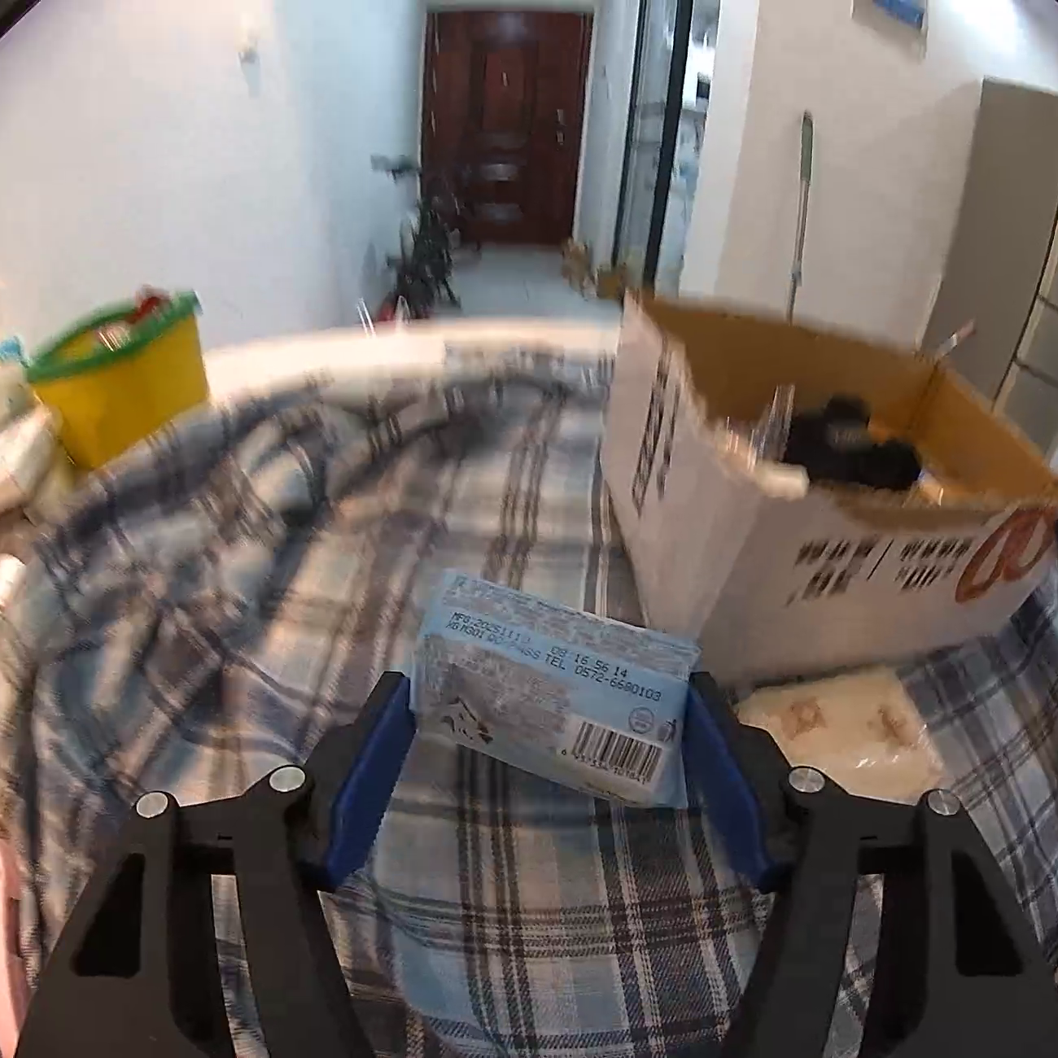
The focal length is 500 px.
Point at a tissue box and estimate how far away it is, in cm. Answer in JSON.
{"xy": [580, 699], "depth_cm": 10.9}
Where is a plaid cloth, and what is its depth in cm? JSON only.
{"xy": [228, 589], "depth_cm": 16.3}
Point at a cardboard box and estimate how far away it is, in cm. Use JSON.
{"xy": [820, 578], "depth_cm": 13.0}
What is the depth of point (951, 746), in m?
0.151
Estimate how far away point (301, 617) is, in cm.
18.2
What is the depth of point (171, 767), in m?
0.122
